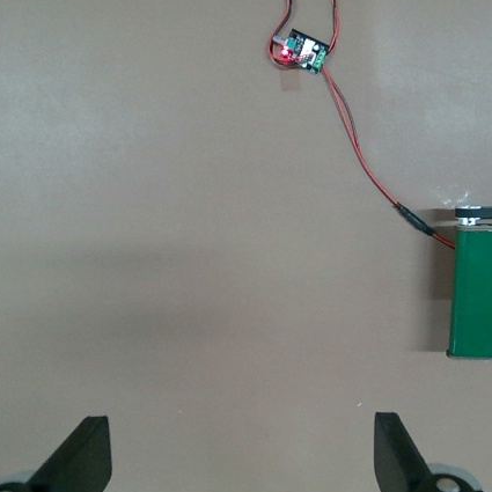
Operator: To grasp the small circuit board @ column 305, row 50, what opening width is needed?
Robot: 0.032 m.
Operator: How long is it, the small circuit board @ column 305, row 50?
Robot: 0.053 m.
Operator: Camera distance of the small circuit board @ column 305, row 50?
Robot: 0.524 m.
